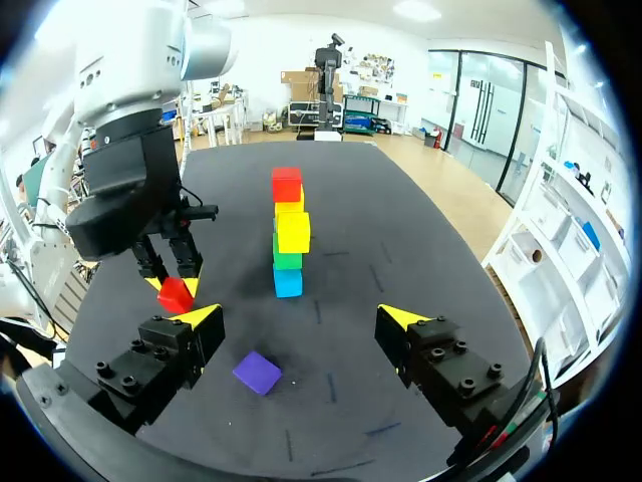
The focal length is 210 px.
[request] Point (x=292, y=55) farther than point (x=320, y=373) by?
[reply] approx. 2743 mm
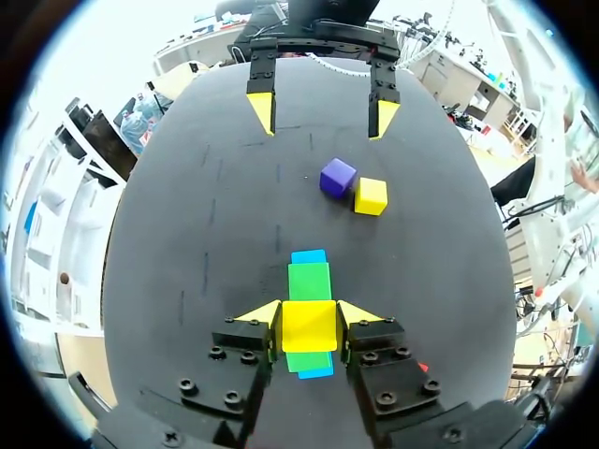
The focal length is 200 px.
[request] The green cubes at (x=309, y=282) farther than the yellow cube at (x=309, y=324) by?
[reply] approx. 36 mm
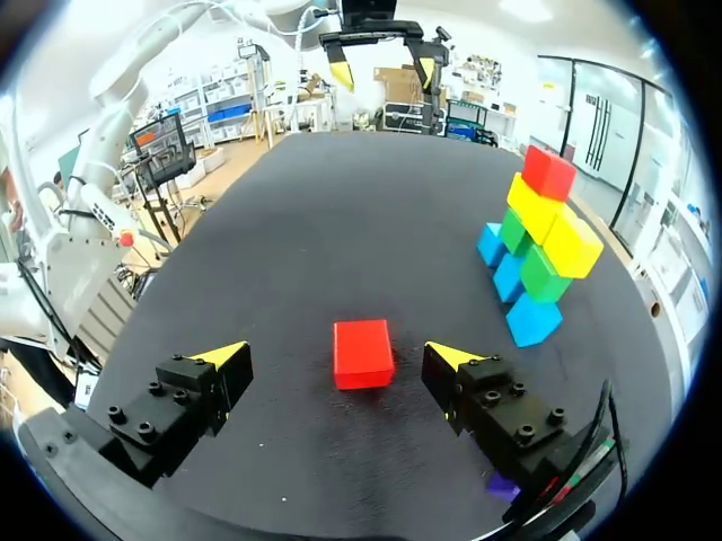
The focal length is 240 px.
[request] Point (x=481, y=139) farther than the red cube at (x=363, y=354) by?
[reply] approx. 3150 mm
